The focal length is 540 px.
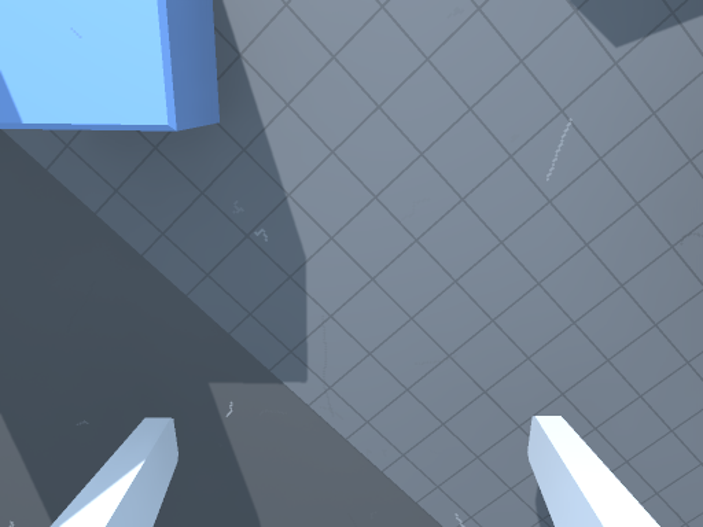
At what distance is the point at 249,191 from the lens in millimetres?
116

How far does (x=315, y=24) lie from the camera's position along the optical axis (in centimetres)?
10.6

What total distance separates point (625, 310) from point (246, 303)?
3.44 inches

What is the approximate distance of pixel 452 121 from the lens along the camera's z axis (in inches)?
4.37

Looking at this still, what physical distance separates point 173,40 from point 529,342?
0.097m

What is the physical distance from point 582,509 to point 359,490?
0.063 metres

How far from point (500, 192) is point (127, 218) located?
0.269ft

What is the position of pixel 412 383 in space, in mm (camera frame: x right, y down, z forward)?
(15, 29, 130)

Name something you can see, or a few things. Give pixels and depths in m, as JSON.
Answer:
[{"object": "cube", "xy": [107, 65], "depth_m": 0.081}]

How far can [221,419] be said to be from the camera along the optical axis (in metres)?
0.134

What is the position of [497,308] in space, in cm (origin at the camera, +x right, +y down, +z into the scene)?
(3.4, 1.0, 12.3)

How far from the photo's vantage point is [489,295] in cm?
12.3

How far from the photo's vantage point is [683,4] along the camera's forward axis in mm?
104

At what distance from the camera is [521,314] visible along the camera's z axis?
0.124 meters

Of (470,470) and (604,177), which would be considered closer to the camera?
(604,177)

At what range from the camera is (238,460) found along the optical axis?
5.42 inches
